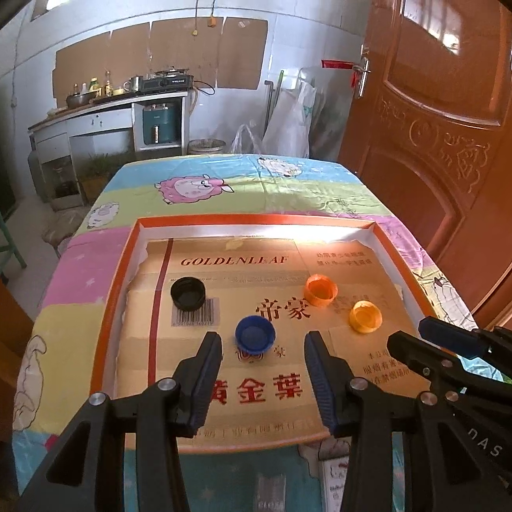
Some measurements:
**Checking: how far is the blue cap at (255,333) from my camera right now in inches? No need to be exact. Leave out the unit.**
7

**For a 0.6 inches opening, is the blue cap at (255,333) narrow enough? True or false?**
False

